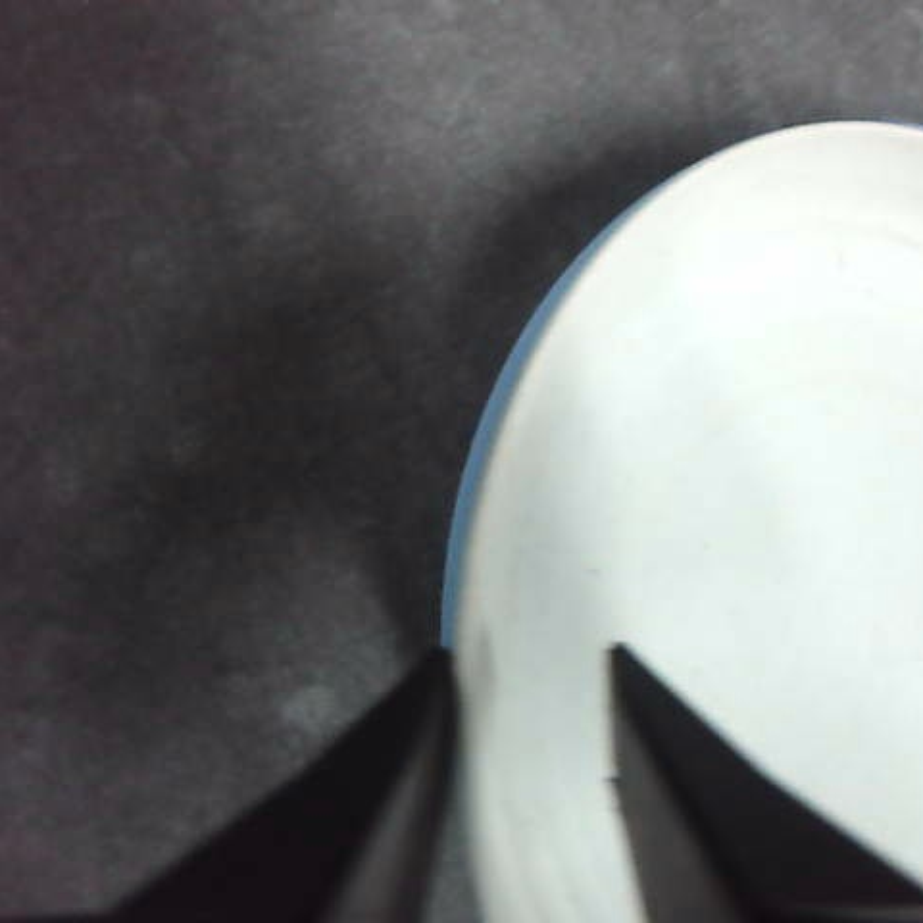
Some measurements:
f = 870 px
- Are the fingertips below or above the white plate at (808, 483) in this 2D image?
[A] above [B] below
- [B] below
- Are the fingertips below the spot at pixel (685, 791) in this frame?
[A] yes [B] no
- [B] no
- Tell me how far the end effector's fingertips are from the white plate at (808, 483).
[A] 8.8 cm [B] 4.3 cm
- [A] 8.8 cm
